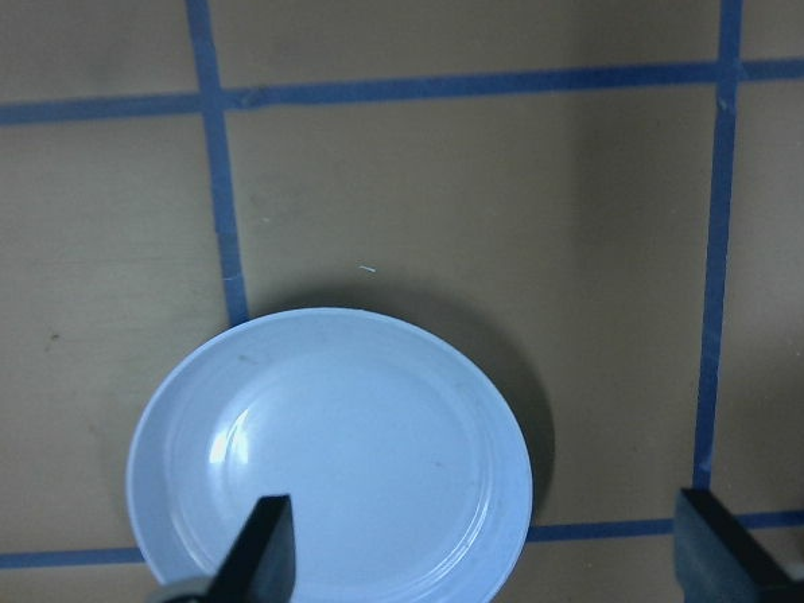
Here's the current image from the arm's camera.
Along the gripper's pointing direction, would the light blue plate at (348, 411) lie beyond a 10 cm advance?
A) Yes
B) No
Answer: A
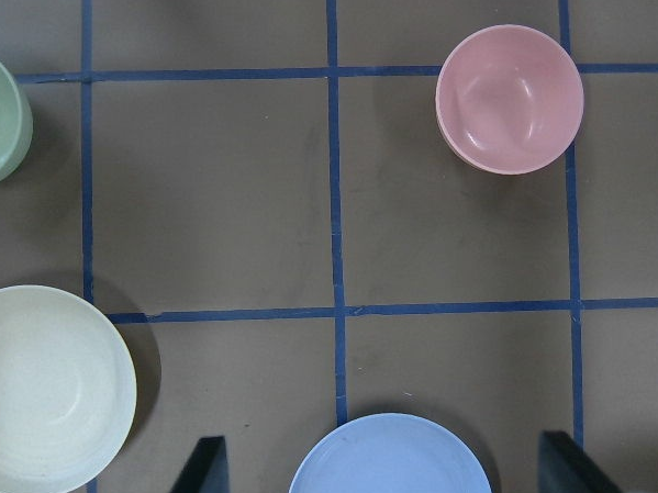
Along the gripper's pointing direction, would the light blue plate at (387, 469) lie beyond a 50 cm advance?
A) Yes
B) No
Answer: B
